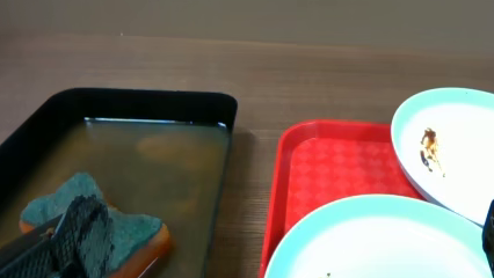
How far does the hand need to go straight ahead to be even with the red tray @ (336, 160) (centimetres)? Digits only.
Answer: 22.7
How far does the hand need to go straight ahead to be even with the sponge @ (140, 235) (centimetres)? Digits only.
Answer: 10.8
To aim at the sponge @ (140, 235), where should the TCP go, across and up or down (centimetres)? Digits only. Use signs: + is left and up.
Answer: +10.3, -12.4
How far must I translate sideways so my jaws align with the red tray @ (336, 160) (centimetres)? Digits only. Use signs: + is left.
Answer: -3.8
